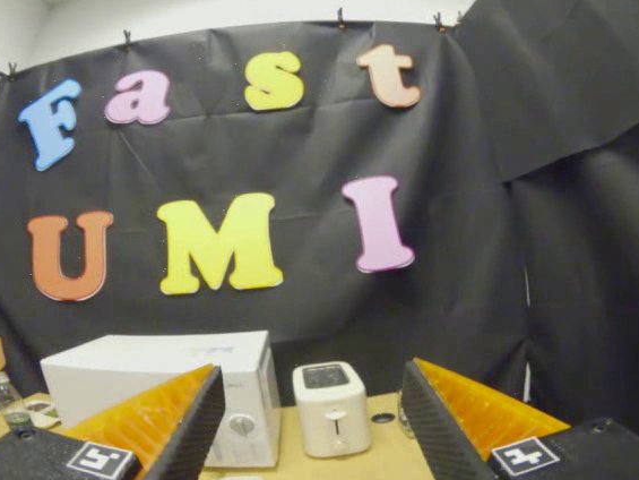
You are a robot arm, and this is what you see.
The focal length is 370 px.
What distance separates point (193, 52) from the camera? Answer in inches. Seen from the camera, point (193, 52) lies at a depth of 43.8 in.
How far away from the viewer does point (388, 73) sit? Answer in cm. In camera coordinates, point (388, 73) has a depth of 114.0 cm.
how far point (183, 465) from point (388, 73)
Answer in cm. A straight line from point (183, 465) to point (388, 73) would be 131.8 cm long.
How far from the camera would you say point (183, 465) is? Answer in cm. The distance from the camera to point (183, 465) is 8.7 cm.
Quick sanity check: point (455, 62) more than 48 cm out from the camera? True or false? true
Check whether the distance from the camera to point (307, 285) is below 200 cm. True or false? true
